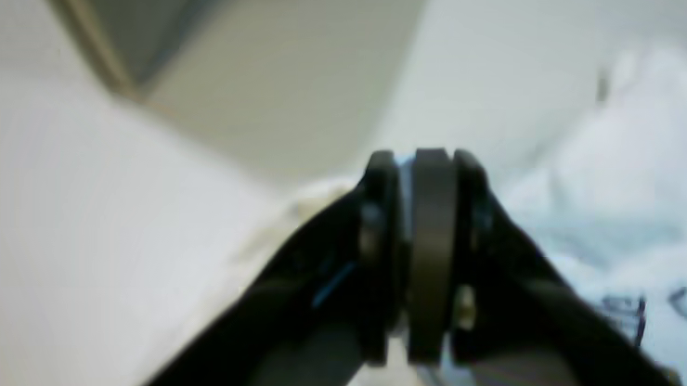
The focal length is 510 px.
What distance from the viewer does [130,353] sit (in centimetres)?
28.3

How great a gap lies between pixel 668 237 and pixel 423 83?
189 millimetres

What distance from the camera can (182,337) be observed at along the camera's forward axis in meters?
0.285

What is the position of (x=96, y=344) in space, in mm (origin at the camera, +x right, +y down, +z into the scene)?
(-127, 80, 285)

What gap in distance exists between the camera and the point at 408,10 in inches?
14.74

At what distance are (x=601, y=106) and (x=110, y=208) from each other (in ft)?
1.039

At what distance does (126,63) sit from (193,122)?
0.049 m

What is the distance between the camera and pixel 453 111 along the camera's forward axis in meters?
0.342

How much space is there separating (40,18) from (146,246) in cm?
18.5

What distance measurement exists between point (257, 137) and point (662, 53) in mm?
295

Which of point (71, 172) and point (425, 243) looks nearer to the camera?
point (425, 243)

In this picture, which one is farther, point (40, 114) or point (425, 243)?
point (40, 114)

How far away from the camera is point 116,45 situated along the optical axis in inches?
12.38

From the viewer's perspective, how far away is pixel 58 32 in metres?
0.371

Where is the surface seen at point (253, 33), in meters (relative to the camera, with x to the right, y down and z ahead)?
(-0.060, -0.112, 0.374)

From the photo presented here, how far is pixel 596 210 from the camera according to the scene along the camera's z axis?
0.280m

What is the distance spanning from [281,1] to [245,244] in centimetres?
18.6

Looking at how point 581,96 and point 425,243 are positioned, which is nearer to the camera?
point 425,243

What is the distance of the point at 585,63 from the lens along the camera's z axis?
1.127 feet

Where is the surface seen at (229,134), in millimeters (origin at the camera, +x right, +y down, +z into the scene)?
(-70, -37, 341)

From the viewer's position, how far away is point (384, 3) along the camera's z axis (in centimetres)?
37.8
